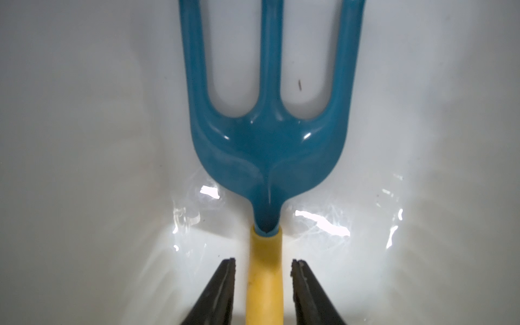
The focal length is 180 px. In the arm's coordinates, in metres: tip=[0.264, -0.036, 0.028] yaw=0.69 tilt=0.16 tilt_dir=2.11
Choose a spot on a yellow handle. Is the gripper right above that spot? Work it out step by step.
Yellow handle: pixel (264, 300)
Going straight down, the gripper lands at: (261, 256)
Gap right in the picture: about 0.001 m
Gap up in the picture: about -0.020 m
Picture right, in the arm's axes = (cos(yaw), sin(yaw)) = (cos(0.69), sin(0.69)) = (0.771, 0.637)
Picture up, in the arm's axes = (-sin(yaw), cos(yaw)) = (-0.637, 0.771)
Move = gap right * picture right + gap up * picture up = 0.001 * (0.771, 0.637) + (-0.020) * (-0.637, 0.771) = (0.014, -0.015) m
Target = tip + move = (0.264, -0.036) + (0.014, -0.015) = (0.278, -0.051) m
Distance to move = sqrt(0.014^2 + (-0.015)^2) = 0.021 m
Lined up (within 0.02 m)? 0.021 >= 0.02, so no
